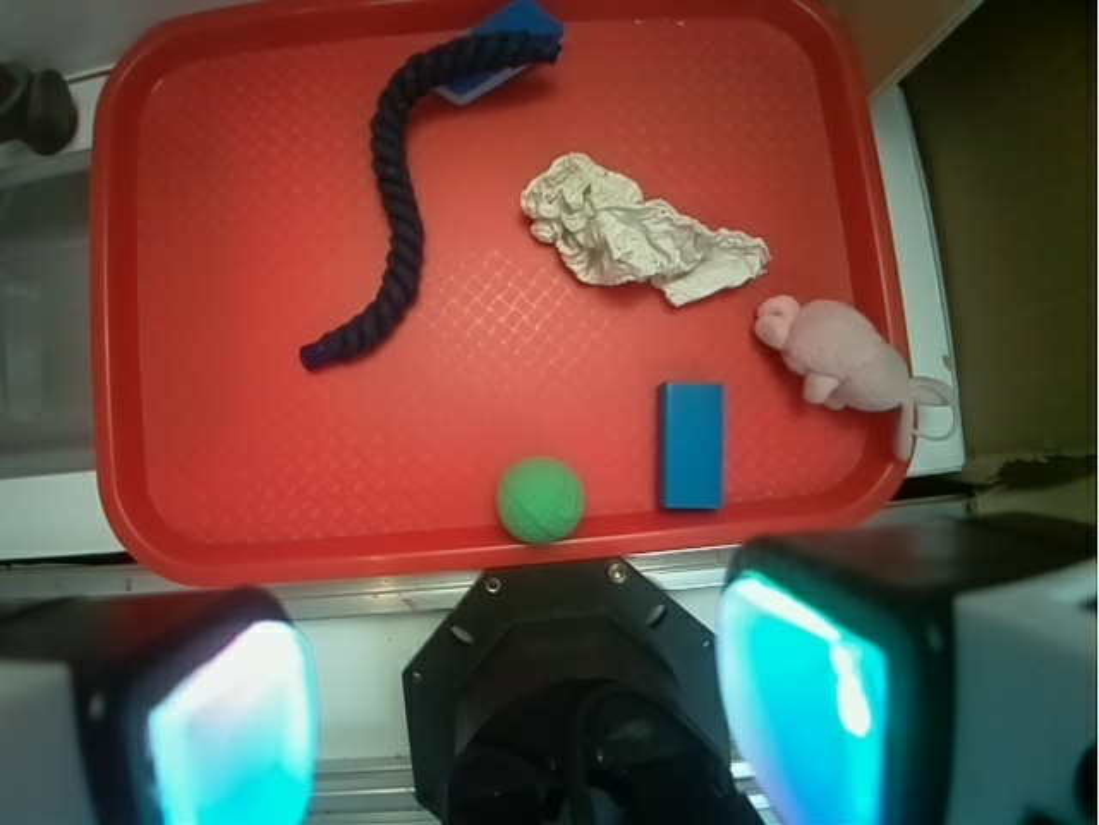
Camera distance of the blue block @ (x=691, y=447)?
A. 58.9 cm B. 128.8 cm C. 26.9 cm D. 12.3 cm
C.
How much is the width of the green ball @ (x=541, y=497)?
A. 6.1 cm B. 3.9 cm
B.
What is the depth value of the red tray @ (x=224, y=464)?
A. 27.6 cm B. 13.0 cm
A.
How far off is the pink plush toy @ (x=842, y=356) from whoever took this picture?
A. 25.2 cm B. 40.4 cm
A.
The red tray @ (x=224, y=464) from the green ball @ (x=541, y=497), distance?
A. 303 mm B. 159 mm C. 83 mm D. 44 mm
B.
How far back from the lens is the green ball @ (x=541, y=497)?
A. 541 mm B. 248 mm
B.
